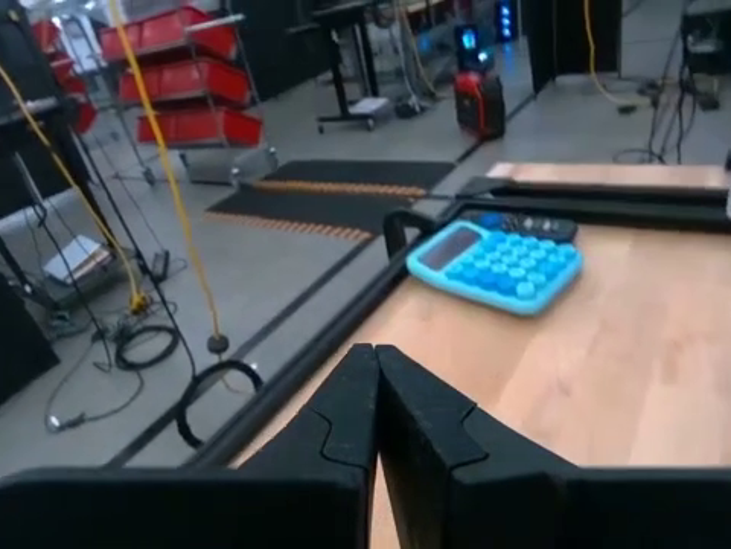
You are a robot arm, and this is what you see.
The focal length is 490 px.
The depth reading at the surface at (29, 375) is two hundred six centimetres.
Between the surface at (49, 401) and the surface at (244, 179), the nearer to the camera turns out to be the surface at (49, 401).
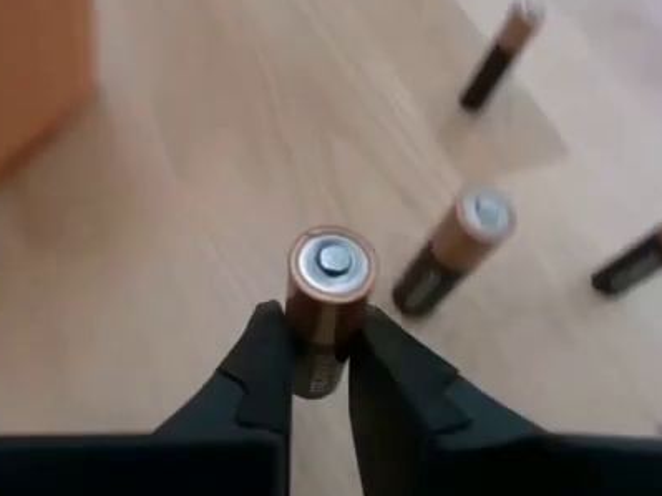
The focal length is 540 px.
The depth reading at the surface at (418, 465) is seven centimetres.
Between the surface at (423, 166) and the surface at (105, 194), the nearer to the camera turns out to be the surface at (105, 194).
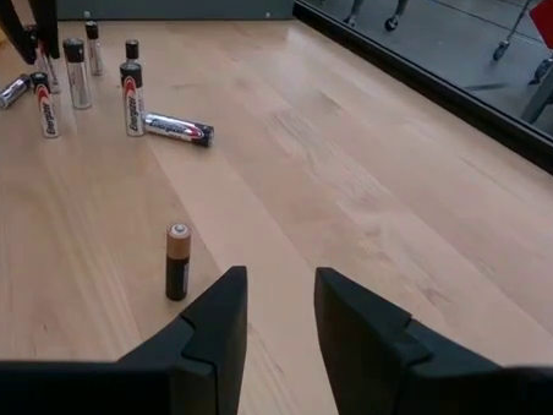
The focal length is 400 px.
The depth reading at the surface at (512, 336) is twenty-one centimetres.
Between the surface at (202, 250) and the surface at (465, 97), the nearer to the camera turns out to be the surface at (202, 250).
